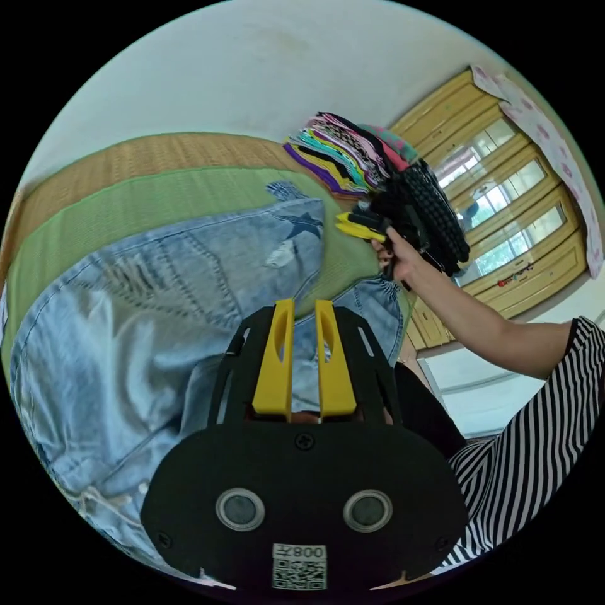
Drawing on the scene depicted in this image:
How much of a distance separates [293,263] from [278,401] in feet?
1.094

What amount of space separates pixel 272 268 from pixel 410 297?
0.558 m

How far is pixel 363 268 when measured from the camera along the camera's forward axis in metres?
0.524

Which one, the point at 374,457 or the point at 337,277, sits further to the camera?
the point at 337,277

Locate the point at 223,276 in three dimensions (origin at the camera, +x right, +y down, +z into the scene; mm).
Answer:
(-133, -52, 271)

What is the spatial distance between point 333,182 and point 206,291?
65.2cm

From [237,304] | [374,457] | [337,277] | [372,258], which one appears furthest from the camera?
[372,258]

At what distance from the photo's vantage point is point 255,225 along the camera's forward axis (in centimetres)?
35.2

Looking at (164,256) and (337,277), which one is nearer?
(164,256)

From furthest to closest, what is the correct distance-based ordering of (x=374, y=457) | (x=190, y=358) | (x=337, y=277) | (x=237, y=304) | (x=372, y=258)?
1. (x=372, y=258)
2. (x=337, y=277)
3. (x=237, y=304)
4. (x=190, y=358)
5. (x=374, y=457)

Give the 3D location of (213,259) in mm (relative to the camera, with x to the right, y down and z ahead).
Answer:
(-154, -83, 272)

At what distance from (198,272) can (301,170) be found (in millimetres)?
640

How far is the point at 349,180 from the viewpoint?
0.583 meters

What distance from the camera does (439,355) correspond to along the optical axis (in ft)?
4.747

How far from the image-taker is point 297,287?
34.7cm

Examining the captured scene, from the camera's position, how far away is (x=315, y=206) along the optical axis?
495mm

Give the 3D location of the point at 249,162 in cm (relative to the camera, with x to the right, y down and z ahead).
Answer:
(-17.8, -47.1, 43.9)

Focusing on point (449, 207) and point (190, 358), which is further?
point (449, 207)

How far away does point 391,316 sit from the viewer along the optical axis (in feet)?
1.562

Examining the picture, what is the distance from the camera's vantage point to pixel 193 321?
0.625 ft

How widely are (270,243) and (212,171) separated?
11.02 inches

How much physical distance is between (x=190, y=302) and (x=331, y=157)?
2.378 feet

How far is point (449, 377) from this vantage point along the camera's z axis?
4.869 ft
